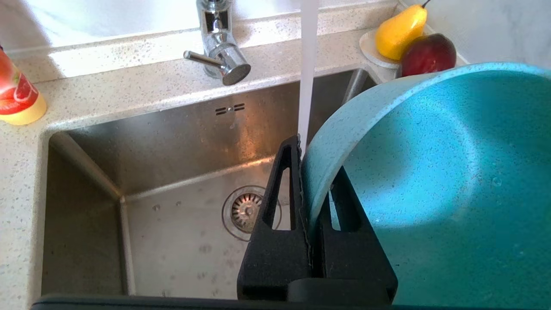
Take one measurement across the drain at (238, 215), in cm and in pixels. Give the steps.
Real size ≈ 10.4 cm
Edges: (232, 234), (249, 185)
Apparent size = sqrt((249 - 232)^2 + (234 - 185)^2) = 52 px
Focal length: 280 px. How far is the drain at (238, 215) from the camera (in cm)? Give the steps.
Depth = focal length * real size / apparent size = 280 * 10.4 / 52 = 56.0 cm
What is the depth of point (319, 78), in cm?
48.5
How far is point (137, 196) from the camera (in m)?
0.543
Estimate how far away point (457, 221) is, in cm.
18.2
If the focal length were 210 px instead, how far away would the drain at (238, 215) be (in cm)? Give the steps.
Depth = focal length * real size / apparent size = 210 * 10.4 / 52 = 42.0 cm
